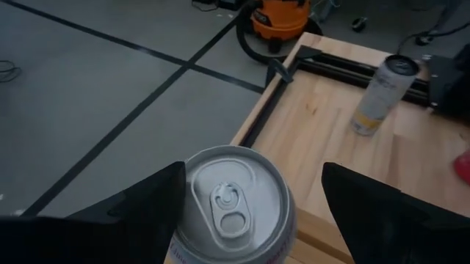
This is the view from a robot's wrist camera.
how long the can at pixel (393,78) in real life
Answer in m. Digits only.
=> 0.16
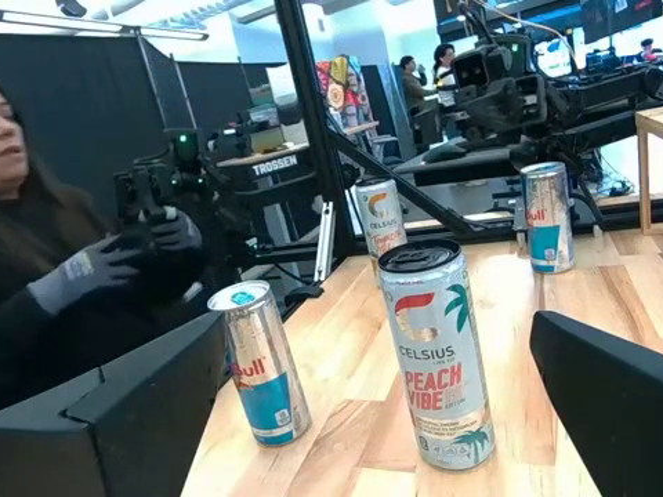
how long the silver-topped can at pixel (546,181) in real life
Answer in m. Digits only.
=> 0.14
